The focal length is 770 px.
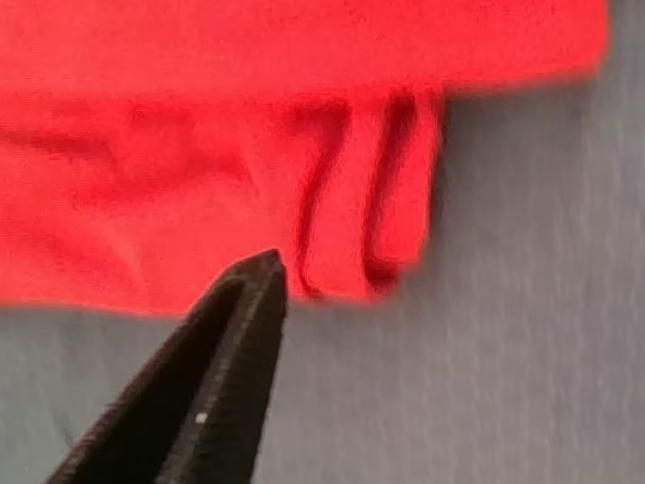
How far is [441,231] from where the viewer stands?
0.619 feet

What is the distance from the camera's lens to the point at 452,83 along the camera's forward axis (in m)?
0.163

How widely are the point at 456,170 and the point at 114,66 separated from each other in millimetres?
82

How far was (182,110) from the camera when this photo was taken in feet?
0.662

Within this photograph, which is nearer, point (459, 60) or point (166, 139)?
point (459, 60)

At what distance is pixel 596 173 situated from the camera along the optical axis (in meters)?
0.169

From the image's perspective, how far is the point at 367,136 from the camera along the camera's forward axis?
0.171m

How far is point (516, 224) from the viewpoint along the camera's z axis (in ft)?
0.589

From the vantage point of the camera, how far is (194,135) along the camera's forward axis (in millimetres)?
204

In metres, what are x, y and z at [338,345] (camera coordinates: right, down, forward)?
(0.005, 0.028, 0.210)

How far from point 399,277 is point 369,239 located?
0.91 inches

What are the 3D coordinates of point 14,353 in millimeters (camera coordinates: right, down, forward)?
(-94, 35, 261)

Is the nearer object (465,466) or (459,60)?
(459,60)

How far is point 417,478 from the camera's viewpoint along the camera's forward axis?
211 mm

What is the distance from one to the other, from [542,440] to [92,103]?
14.4 cm

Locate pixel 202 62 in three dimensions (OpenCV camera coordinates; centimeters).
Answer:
(-2.6, -4.0, 18.1)

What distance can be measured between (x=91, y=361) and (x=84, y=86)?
0.095 metres

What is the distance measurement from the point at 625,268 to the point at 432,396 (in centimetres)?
6.2

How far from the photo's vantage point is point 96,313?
0.248 meters

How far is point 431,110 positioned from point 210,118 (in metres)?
0.058
